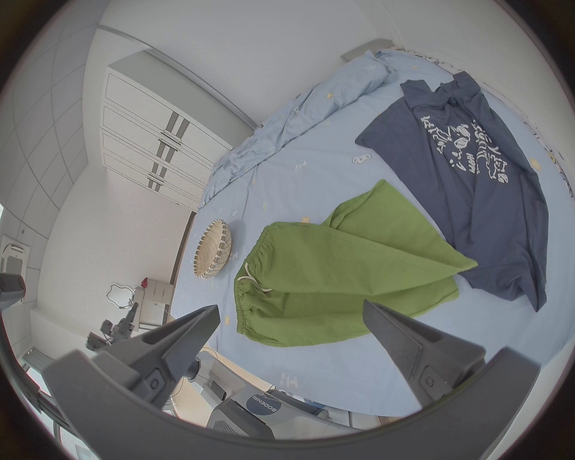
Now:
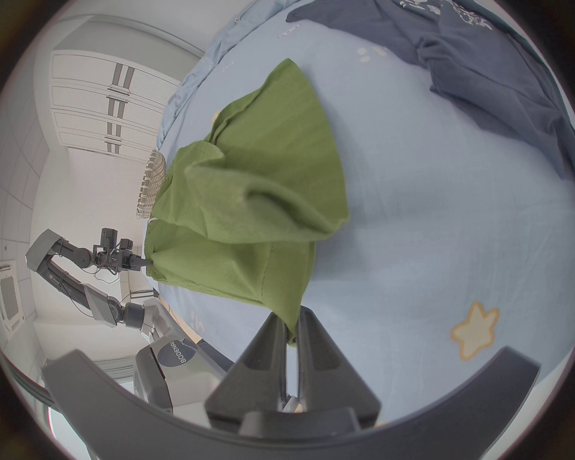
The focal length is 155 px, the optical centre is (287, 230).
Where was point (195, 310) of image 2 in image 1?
[285, 372]
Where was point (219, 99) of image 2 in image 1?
[303, 207]
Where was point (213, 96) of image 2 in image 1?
[291, 196]
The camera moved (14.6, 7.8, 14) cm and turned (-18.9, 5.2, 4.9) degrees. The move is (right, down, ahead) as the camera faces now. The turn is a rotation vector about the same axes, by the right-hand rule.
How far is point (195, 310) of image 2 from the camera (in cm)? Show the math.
Same point in image 1: (285, 372)
Lens distortion: too large to triangulate
Estimated depth ~ 22.5 cm
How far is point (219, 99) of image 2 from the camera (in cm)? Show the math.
Same point in image 1: (303, 207)
Lens distortion: too large to triangulate
Estimated depth ~ 26.4 cm
